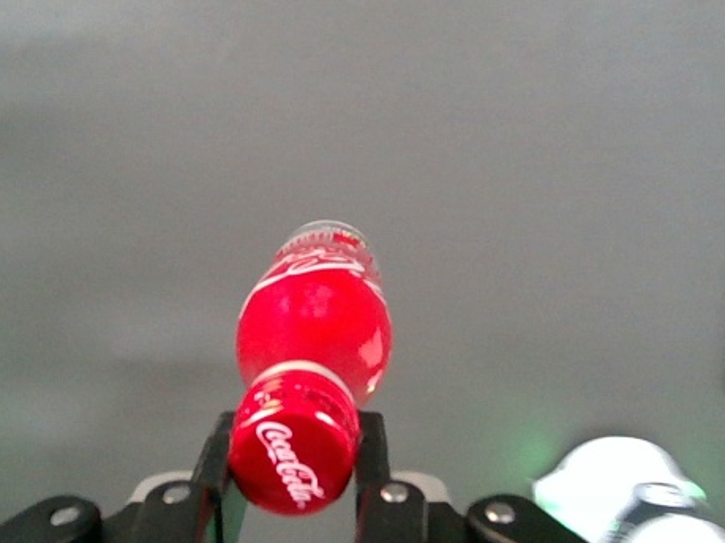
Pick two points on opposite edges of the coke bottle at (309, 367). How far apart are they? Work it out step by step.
Actual span ~ 4.2 cm
Opposite edges: (240, 363), (383, 372)
Span in pixels = sqrt((383 - 240)**2 + (372 - 363)**2) = 143 px
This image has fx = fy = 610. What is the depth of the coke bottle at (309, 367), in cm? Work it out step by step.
Distance from the camera = focal length * actual span / span in pixels = 610 * 4.2 / 143 = 17.9 cm
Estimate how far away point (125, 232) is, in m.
0.705
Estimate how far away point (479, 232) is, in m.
0.701
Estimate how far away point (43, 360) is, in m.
0.729
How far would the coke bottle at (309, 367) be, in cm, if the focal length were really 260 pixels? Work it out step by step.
Distance from the camera = focal length * actual span / span in pixels = 260 * 4.2 / 143 = 7.6 cm
